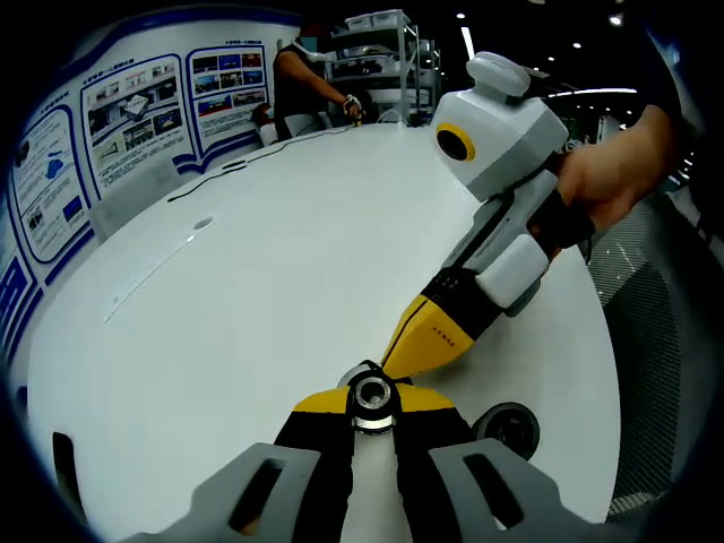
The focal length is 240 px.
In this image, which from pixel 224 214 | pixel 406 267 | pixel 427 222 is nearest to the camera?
pixel 406 267

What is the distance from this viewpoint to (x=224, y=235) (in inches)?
12.30

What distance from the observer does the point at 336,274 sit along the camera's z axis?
230mm

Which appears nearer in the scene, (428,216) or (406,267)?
(406,267)

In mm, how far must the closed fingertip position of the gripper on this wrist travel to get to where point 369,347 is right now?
53

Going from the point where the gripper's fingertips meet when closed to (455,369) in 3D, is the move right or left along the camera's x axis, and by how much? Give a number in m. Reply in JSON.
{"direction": "right", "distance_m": 0.057}

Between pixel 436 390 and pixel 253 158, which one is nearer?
pixel 436 390

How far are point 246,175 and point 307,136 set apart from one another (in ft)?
2.391

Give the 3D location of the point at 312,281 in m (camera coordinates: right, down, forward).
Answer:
(-0.052, 0.003, 0.224)

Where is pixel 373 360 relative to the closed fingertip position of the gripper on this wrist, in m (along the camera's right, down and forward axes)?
(0.001, -0.002, 0.044)

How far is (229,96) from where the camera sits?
4.977 ft

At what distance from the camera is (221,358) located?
0.161m

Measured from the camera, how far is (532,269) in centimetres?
8.2

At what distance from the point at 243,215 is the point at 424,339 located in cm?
37.3

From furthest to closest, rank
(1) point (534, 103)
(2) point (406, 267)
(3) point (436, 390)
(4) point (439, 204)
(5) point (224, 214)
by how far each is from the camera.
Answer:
(5) point (224, 214) → (4) point (439, 204) → (2) point (406, 267) → (3) point (436, 390) → (1) point (534, 103)

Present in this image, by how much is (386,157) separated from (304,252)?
44.3 cm

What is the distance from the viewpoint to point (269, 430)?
12.0 cm

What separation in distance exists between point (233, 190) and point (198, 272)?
0.331 m

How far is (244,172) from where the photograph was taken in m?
0.624

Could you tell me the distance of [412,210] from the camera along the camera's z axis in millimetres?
325

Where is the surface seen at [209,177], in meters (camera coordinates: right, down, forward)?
(-0.571, -0.365, 0.677)

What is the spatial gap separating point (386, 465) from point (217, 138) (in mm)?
2541

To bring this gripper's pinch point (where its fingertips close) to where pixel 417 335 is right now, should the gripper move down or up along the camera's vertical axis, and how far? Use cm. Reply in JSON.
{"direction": "up", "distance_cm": 3.2}

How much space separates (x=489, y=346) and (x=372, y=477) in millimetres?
122

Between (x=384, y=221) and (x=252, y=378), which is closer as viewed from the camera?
(x=252, y=378)

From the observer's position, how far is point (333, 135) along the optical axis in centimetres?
102.1

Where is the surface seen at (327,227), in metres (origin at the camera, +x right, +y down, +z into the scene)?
(-0.051, -0.064, 0.301)
